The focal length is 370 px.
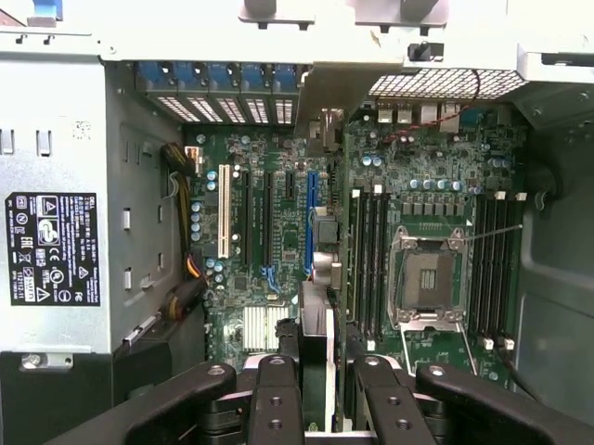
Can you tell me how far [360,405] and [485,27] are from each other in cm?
39.9

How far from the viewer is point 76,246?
0.203 m

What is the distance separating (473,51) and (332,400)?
0.189 metres

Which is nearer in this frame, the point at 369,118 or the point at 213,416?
the point at 213,416

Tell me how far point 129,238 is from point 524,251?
1.157 feet

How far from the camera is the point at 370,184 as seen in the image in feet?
1.138

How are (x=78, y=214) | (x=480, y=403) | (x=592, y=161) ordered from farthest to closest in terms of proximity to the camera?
(x=592, y=161), (x=78, y=214), (x=480, y=403)

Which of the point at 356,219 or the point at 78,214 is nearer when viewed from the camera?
the point at 78,214

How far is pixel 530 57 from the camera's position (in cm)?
21.1

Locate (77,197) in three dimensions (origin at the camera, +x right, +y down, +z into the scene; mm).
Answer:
(-121, -17, 200)

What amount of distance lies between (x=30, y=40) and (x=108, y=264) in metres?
0.126

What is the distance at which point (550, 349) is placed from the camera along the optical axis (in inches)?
12.47

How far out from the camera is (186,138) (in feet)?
1.115

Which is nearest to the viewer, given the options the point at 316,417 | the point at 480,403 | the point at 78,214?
the point at 480,403

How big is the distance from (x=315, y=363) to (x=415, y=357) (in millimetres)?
279

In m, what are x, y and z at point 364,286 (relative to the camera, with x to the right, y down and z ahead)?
(0.066, 0.057, 0.354)

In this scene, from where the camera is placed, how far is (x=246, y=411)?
0.099 meters

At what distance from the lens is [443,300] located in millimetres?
357

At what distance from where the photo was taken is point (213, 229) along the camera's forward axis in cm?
34.6

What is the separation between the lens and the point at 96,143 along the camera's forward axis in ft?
0.651

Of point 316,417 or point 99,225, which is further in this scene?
point 99,225

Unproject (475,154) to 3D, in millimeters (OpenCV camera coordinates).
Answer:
(172, -70, 349)
